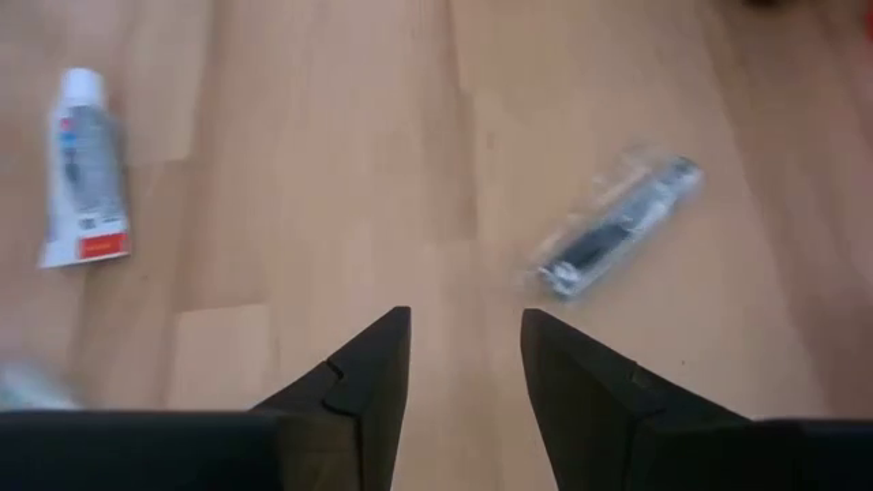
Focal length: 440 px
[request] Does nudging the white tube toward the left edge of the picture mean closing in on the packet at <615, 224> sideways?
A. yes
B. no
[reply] B.
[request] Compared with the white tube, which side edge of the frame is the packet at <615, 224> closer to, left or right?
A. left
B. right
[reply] B.
